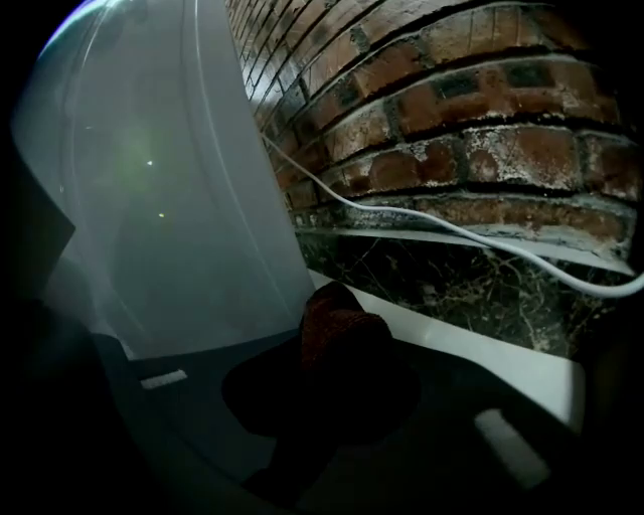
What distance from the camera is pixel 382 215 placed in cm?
19.9

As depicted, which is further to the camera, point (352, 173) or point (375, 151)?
point (352, 173)

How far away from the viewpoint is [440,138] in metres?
0.10

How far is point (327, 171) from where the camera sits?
0.792 ft

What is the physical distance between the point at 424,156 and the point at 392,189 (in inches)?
2.16

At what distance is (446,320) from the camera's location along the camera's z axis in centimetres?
16.3

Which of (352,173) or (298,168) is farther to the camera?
(298,168)

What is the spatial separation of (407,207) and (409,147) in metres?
0.07

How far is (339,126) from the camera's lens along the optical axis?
0.592 feet

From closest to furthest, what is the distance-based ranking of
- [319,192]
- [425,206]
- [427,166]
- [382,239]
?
[427,166] < [425,206] < [382,239] < [319,192]

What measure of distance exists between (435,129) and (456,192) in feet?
0.22

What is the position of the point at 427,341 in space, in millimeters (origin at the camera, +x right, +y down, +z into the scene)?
(131, 111, 155)

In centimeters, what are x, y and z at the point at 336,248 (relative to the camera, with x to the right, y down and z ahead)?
(2.5, -1.0, 29.6)

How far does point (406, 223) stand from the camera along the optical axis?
17.7cm

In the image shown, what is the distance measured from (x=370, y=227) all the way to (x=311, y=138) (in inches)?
7.46

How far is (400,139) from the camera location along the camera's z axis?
13.5 centimetres

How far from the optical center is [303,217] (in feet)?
1.20
